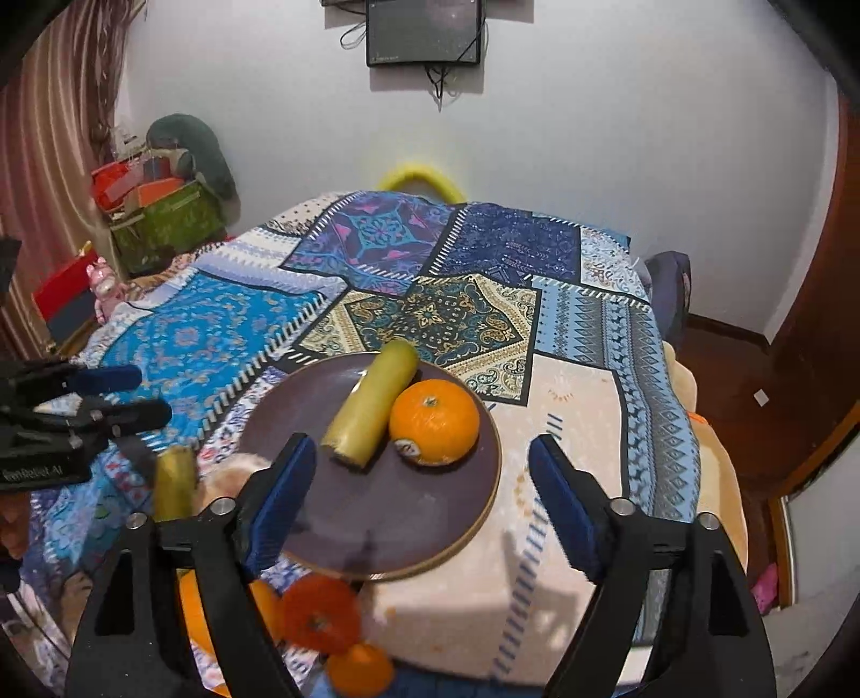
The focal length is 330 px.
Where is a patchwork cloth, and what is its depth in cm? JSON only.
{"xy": [226, 333], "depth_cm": 33.8}
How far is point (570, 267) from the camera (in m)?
0.423
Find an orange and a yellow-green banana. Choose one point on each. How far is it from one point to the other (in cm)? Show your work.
Orange: at (434, 422), depth: about 21.1 cm
Yellow-green banana: at (371, 403), depth: about 23.2 cm
Offset in the image plane: about 4.4 cm
Depth offset = 23.2 - 21.1 = 2.1 cm
Straight-line distance = sqrt(offset in the image plane^2 + depth offset^2) = sqrt(4.4^2 + 2.1^2) = 4.9 cm
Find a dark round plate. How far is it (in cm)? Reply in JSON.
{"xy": [430, 509], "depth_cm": 20.6}
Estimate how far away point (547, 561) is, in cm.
18.1
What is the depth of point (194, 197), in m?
1.134
